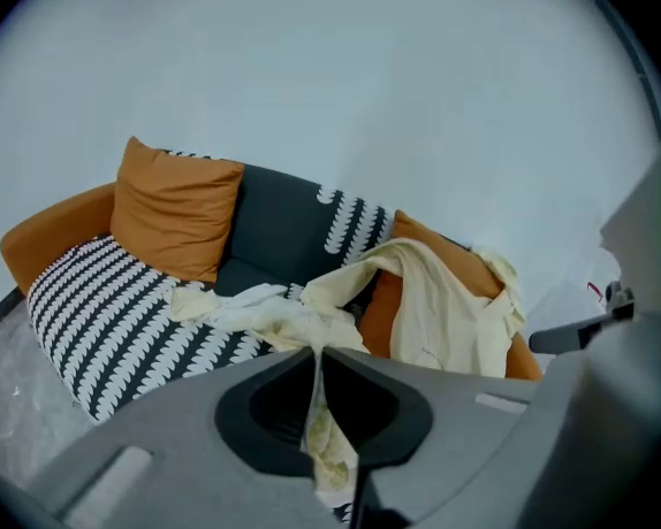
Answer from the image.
Q1. From this vantage point, how far off is the spot at (168, 283) (inches)? Roughly is fine. Answer in JSON.
A1. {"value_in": 13}

Q2. So how far away from us is the spot at (412, 228) in this picture (inches)? Roughly is fine. Answer in JSON.
A2. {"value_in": 16}

Q3. In this image, is the spot at (298, 170) over 9.7 in away from the camera? Answer in JSON.
A3. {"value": true}

